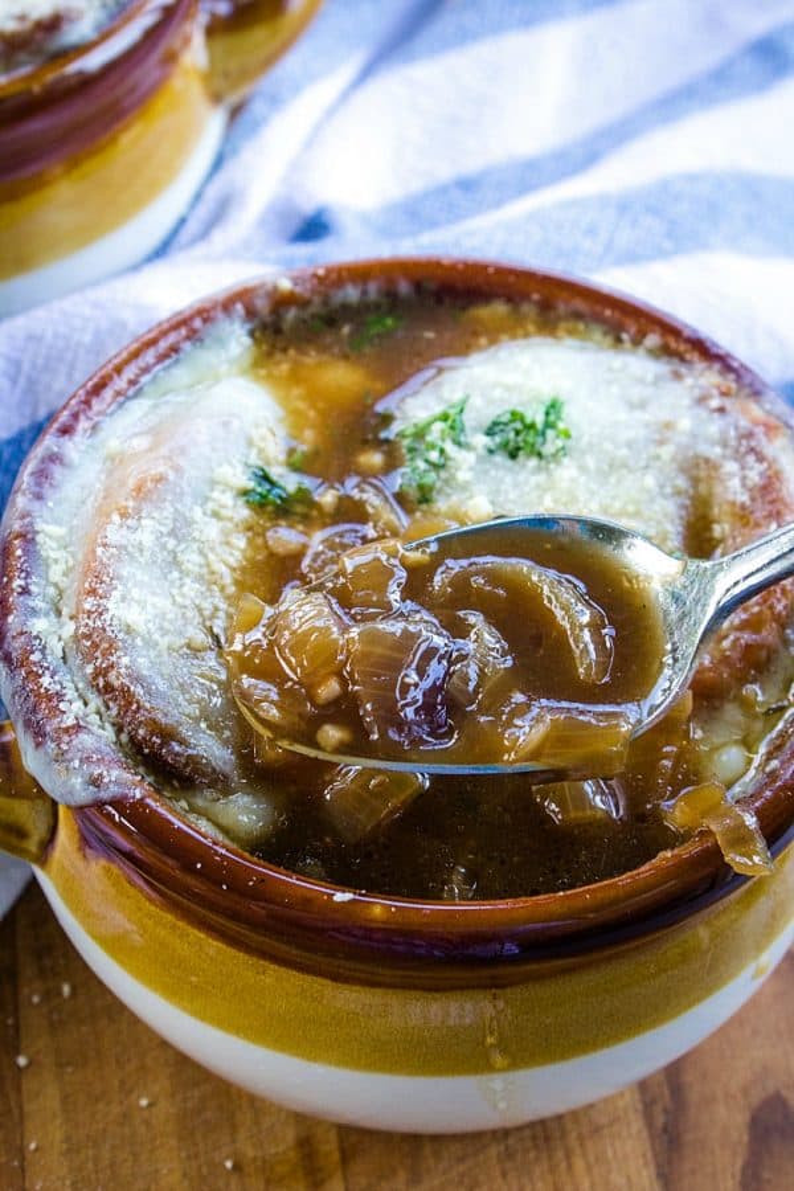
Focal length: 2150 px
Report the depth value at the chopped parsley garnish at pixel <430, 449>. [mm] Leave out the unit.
296
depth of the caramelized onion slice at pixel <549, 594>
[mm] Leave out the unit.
267
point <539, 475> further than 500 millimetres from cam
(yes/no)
no
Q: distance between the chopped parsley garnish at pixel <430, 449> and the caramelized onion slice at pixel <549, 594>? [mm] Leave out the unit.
38
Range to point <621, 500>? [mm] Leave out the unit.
292
